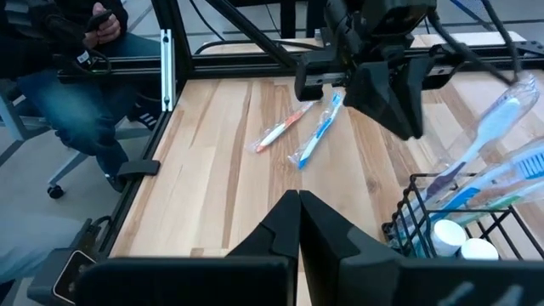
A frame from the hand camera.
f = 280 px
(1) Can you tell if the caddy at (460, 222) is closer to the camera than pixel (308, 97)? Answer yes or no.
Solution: Yes.
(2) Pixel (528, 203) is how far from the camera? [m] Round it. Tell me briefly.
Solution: Pixel (528, 203) is at a depth of 0.34 meters.
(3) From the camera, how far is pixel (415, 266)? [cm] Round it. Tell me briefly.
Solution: From the viewpoint of this photo, pixel (415, 266) is 3 centimeters away.
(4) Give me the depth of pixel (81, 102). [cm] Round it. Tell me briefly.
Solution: Pixel (81, 102) is at a depth of 85 centimeters.
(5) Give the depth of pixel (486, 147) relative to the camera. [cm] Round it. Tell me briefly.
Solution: From the viewpoint of this photo, pixel (486, 147) is 20 centimeters away.
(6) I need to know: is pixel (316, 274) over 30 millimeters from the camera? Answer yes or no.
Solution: Yes.
